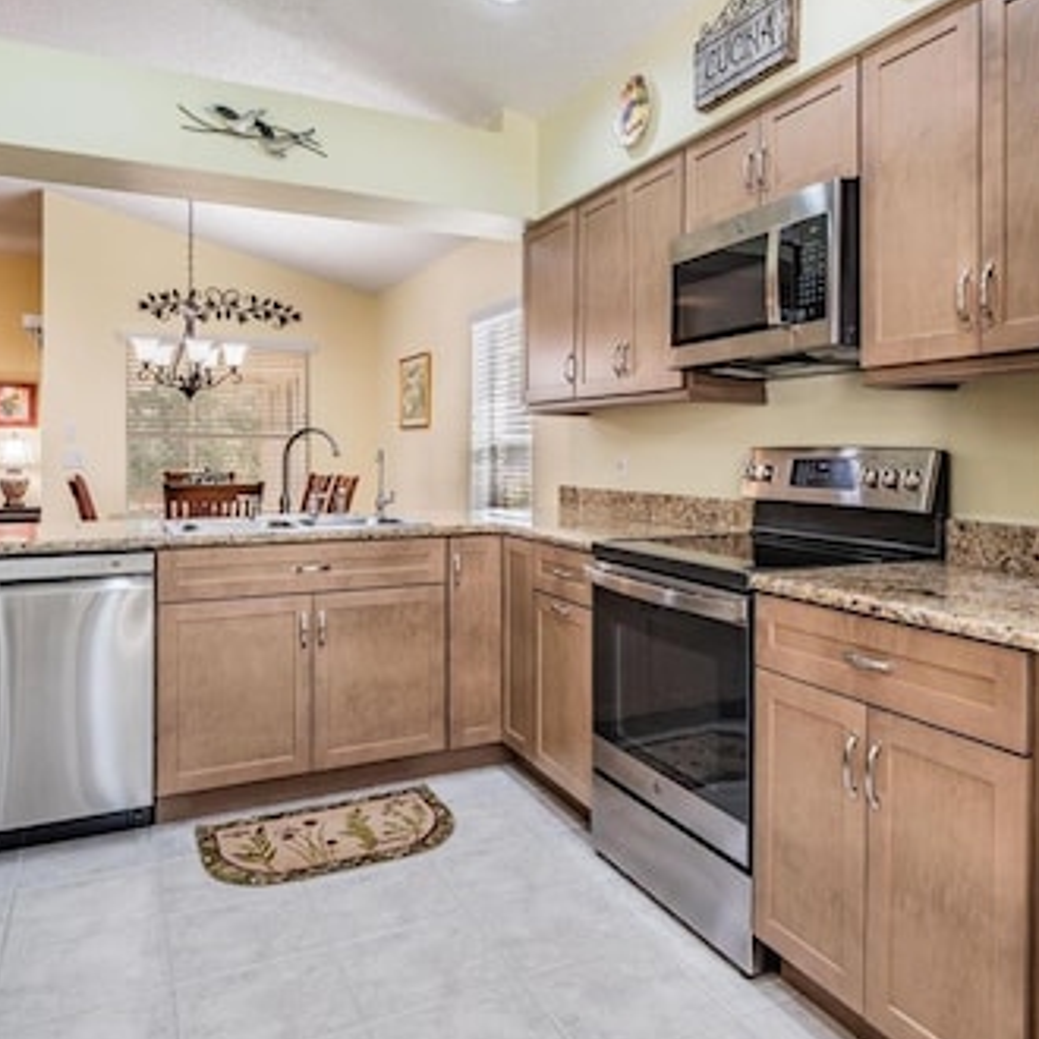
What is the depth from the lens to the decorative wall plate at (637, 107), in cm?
341.3
